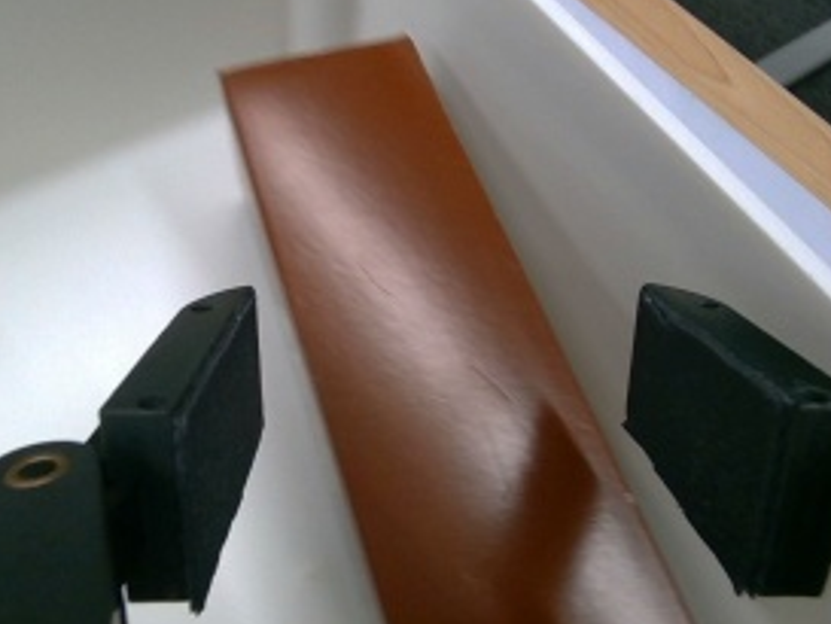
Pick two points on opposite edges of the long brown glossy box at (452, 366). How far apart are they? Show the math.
Real span ≈ 4.7 cm
Edges: (327, 427), (547, 322)
Span in pixels = √((547 − 327)² + (427 − 322)²) = 244 px
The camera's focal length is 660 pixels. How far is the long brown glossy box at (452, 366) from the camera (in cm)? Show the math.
Depth = focal length × real span ÷ span in pixels = 660 × 4.7 ÷ 244 = 12.7 cm
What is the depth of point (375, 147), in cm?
14.7
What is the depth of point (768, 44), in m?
1.26
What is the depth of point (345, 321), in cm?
12.8
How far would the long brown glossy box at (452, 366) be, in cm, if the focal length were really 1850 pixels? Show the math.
Depth = focal length × real span ÷ span in pixels = 1850 × 4.7 ÷ 244 = 35.6 cm
